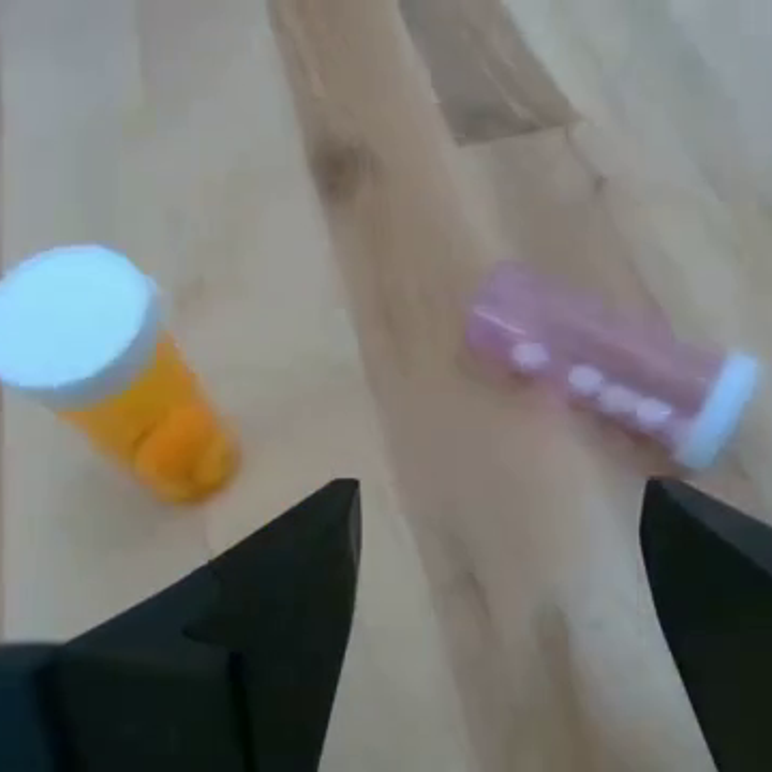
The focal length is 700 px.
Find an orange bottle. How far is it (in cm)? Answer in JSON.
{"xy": [76, 346], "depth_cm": 10.4}
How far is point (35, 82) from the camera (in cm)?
21.9
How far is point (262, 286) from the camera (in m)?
0.18
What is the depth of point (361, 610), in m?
0.15
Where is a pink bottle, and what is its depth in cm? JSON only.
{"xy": [672, 387], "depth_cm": 16.8}
